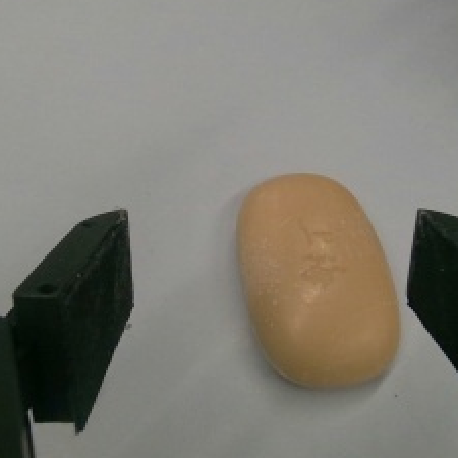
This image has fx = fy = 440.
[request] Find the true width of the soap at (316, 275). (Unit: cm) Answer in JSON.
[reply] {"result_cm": 5.6}
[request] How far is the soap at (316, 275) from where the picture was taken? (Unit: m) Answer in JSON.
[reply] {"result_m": 0.165}
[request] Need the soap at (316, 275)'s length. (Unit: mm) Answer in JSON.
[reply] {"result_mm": 90}
